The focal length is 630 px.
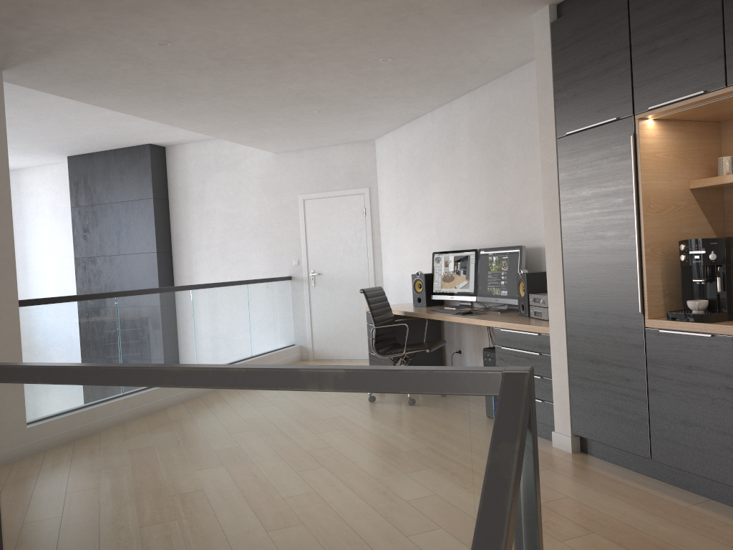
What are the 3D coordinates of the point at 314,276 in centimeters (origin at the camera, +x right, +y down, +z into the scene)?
(-66, 2, 810)

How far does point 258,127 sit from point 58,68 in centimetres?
246

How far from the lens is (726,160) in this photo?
10.6 ft

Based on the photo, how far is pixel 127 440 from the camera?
1.62 metres

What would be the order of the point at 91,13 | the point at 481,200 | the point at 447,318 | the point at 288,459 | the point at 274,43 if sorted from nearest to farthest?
the point at 288,459, the point at 91,13, the point at 274,43, the point at 447,318, the point at 481,200

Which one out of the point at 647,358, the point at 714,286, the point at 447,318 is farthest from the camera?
the point at 447,318

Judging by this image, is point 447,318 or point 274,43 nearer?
point 274,43

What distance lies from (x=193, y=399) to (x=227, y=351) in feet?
18.0

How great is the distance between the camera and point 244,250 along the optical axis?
8479mm

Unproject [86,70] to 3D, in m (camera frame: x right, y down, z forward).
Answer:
(-1.99, -1.45, 4.51)

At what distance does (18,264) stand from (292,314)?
4979mm

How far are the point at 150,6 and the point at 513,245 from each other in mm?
3234

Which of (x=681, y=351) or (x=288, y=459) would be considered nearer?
(x=288, y=459)

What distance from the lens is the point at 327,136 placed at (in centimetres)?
733

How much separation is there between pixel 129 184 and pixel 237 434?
8.03 m

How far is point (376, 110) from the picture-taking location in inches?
245

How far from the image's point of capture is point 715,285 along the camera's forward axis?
3049mm

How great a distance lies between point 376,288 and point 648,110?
311 cm

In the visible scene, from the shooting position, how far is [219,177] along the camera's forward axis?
8.58 metres

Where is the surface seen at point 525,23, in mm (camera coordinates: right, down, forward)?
(1023, -1619, 4097)

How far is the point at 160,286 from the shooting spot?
342 inches

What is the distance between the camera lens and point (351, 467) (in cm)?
139

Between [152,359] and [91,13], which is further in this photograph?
[152,359]
